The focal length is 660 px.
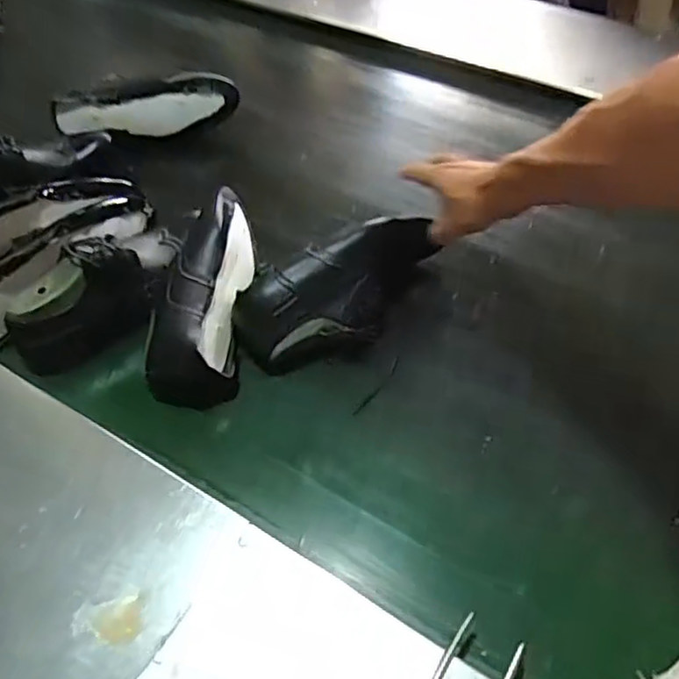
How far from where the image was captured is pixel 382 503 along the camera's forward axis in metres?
0.627

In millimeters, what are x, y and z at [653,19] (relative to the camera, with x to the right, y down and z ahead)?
(623, -635, 1307)

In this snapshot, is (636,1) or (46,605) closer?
(46,605)

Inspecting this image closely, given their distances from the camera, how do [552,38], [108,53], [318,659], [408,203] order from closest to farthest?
[318,659], [408,203], [552,38], [108,53]

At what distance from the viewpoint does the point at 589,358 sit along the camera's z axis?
2.309 feet

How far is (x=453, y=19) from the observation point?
1174mm

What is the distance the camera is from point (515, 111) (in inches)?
38.48

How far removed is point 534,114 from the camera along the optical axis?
3.177ft

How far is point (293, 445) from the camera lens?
0.670m

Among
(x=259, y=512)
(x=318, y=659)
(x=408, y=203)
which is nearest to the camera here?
(x=318, y=659)

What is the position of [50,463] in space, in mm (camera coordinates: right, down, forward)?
(-283, 121, 644)

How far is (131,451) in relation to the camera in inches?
25.41

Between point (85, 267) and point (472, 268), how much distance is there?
1.462 ft

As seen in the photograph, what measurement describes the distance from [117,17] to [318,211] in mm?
726

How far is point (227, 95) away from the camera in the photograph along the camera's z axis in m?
0.960

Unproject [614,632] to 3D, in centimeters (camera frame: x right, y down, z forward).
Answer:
(22.9, 24.3, 54.7)

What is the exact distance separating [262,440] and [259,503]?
6.6 centimetres

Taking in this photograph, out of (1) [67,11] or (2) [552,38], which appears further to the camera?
(1) [67,11]

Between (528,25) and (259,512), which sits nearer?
(259,512)

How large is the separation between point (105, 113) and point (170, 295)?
1.363ft

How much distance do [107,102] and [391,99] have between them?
0.420m

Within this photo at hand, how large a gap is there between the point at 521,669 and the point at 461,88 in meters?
0.818

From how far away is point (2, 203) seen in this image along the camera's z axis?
82.7cm
